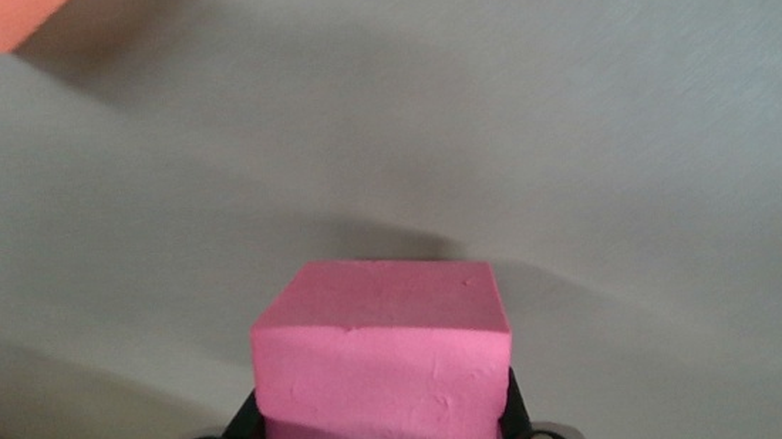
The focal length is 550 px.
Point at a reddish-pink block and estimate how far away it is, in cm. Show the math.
Position in the image: (381, 358)
Endpoints: (256, 395), (505, 395)
Size in pixels = 505 - 256 = 249 px
True size: about 5.7 cm
Depth = focal length * true size / size in pixels = 550 * 5.7 / 249 = 12.6 cm
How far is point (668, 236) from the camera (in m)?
0.194
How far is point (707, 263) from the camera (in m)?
0.196
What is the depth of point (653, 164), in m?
0.189
